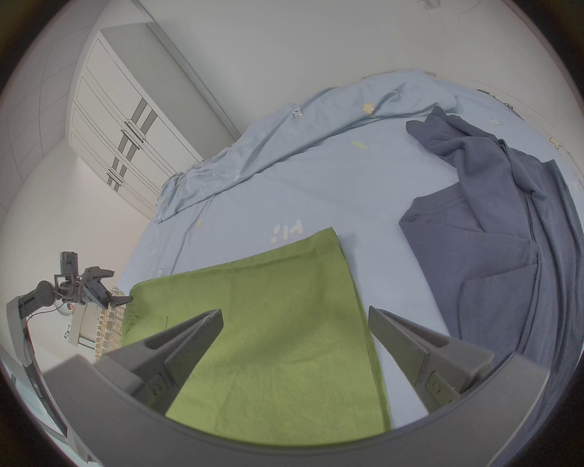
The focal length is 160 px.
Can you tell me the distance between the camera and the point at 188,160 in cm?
99.4

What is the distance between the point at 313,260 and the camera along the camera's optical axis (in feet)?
0.528

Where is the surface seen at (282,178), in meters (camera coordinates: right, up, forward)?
(-0.019, 0.116, 0.320)

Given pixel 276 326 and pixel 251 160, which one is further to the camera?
pixel 251 160

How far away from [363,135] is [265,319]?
37.6 centimetres

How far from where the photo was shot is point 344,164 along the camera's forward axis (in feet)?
0.844

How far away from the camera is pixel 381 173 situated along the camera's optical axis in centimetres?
20.6

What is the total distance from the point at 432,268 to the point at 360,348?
0.095 m

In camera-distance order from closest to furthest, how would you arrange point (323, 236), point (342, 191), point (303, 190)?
point (323, 236)
point (342, 191)
point (303, 190)

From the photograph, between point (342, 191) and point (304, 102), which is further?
point (304, 102)

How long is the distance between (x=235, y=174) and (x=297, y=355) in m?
0.443

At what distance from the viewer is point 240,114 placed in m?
1.147

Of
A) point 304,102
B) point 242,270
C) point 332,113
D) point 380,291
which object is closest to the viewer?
point 380,291

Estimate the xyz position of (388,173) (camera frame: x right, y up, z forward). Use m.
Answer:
(0.144, 0.090, 0.200)

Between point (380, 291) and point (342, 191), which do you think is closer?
point (380, 291)

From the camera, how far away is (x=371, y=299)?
0.128m

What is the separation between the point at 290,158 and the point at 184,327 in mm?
382

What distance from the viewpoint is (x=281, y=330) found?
0.132 m

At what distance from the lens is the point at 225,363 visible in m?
0.127

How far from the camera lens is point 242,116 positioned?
1.162m

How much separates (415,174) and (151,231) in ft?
3.702

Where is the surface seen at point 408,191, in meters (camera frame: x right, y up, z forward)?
(0.151, 0.055, 0.168)

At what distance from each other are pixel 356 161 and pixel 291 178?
0.423 feet
